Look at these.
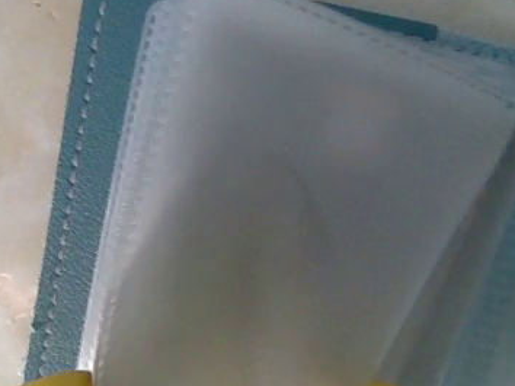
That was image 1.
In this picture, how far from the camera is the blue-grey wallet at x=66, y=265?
Around 10.4cm
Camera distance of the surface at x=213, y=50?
Around 8.9cm
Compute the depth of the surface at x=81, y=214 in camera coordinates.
Around 10.2cm
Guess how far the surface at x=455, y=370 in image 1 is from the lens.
Around 9.8cm
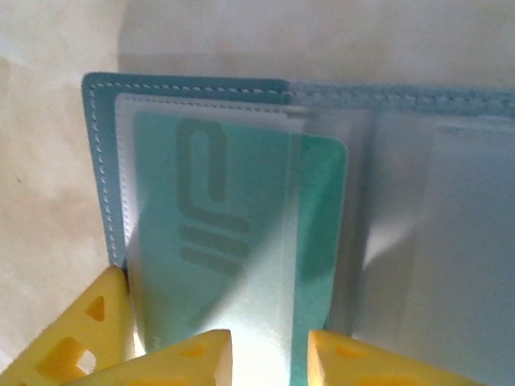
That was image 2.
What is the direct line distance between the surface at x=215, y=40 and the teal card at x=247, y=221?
Around 4.3cm
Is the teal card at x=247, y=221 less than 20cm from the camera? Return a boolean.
True
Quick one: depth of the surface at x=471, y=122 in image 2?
Around 7.3cm
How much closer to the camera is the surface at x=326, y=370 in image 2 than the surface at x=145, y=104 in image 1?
2.2cm
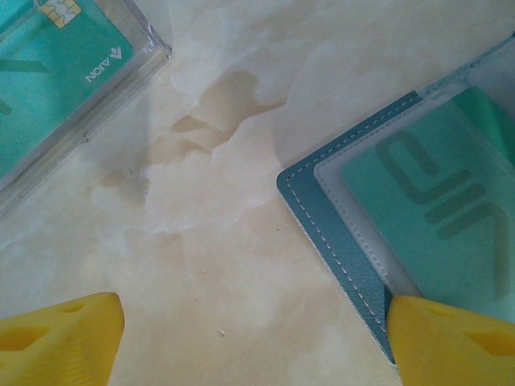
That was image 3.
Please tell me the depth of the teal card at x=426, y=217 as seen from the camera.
Around 9.6cm
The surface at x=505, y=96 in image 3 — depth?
Around 10.3cm
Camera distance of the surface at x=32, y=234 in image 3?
Around 12.7cm
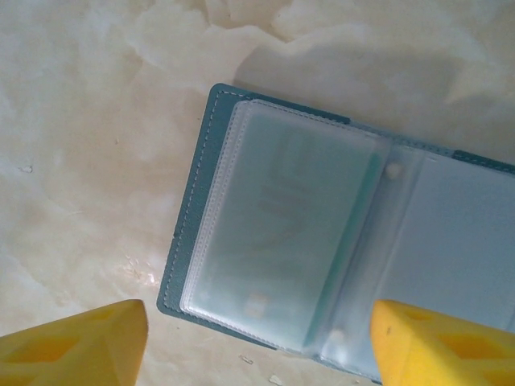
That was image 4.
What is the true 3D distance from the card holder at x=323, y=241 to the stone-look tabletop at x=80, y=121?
Around 12.2cm
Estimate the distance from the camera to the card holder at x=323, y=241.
Around 12.8cm
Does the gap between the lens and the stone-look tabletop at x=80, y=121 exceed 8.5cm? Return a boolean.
True
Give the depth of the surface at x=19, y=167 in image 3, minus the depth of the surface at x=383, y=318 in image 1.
3.4cm
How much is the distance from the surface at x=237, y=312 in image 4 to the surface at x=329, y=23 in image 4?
Around 12.7cm
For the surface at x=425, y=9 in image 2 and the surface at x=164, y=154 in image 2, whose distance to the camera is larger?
The surface at x=164, y=154 in image 2
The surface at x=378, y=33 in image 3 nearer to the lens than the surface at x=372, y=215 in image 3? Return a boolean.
False
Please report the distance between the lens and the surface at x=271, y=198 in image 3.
Around 11.4cm
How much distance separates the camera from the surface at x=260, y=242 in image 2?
Around 9.2cm
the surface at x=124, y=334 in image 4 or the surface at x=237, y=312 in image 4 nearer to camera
The surface at x=124, y=334 in image 4
